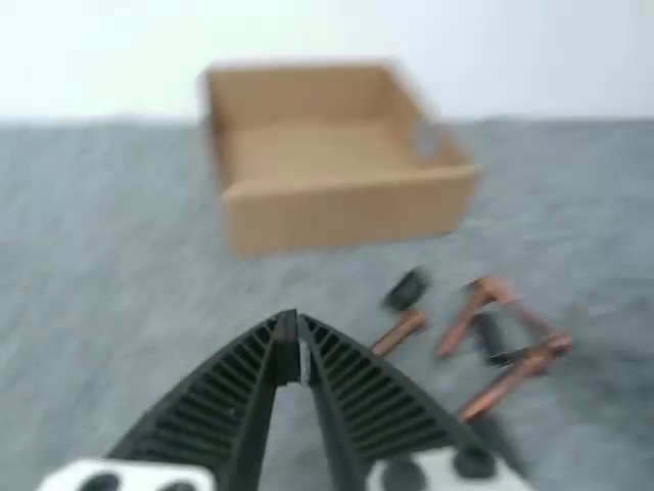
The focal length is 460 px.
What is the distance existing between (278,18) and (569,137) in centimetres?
34.5

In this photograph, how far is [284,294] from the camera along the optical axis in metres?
0.33

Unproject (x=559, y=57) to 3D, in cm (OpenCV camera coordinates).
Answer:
(25.4, -20.4, 50.2)

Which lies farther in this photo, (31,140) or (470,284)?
(31,140)

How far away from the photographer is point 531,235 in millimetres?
398

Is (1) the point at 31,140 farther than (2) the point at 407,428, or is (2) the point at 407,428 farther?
(1) the point at 31,140

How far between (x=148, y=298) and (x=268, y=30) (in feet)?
0.90

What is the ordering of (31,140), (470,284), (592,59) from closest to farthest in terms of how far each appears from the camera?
(470,284) → (31,140) → (592,59)

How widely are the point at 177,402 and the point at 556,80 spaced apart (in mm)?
562

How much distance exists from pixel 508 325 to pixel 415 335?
0.07 meters

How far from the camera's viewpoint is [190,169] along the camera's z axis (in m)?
0.42

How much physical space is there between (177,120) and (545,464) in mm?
432

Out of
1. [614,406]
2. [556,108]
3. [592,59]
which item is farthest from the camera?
[556,108]

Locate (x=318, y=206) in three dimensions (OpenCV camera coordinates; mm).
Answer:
(-5, -28, 322)

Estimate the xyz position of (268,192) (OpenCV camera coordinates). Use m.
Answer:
(-0.038, -0.035, 0.303)

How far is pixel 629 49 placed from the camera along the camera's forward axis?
507 mm

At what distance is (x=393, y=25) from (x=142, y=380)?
1.262 feet

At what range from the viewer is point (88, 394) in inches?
10.43

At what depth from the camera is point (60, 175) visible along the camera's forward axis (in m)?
0.40

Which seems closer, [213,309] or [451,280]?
[213,309]

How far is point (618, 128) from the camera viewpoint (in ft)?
1.81

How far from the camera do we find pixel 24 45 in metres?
0.41

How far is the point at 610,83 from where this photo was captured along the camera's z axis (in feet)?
1.75
